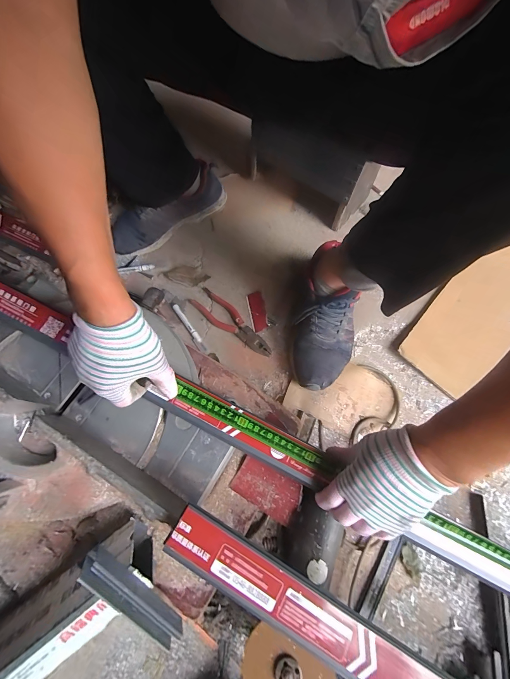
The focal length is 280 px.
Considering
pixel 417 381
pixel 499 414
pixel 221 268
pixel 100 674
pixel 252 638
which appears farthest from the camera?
pixel 221 268

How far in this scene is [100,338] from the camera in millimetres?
276

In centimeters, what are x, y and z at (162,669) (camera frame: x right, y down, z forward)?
(-12.6, 45.1, 37.6)

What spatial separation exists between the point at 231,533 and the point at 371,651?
169mm

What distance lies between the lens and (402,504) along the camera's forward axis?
0.970 feet

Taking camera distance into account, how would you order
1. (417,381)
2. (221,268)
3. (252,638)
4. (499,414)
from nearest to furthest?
(499,414), (252,638), (417,381), (221,268)

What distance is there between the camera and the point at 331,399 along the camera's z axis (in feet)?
1.659

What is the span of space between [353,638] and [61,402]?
44.8 cm

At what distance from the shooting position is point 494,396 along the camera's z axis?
250mm

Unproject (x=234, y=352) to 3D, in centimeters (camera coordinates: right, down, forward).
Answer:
(-4.1, 2.6, 54.1)

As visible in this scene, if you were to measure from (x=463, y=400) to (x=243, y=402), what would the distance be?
0.307 metres

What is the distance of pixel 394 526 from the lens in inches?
12.07

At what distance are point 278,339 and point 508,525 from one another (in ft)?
1.580

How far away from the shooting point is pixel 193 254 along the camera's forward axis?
0.628 meters

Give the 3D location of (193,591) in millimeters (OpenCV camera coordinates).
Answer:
(-87, 360, 395)

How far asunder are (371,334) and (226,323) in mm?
294

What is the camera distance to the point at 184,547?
10.81 inches

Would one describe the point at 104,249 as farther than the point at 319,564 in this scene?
No

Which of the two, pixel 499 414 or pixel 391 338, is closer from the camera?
pixel 499 414

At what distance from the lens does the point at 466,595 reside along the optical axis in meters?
0.413

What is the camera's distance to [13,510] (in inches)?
14.08

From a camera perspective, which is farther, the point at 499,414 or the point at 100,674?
the point at 100,674

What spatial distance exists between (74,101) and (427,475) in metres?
0.469
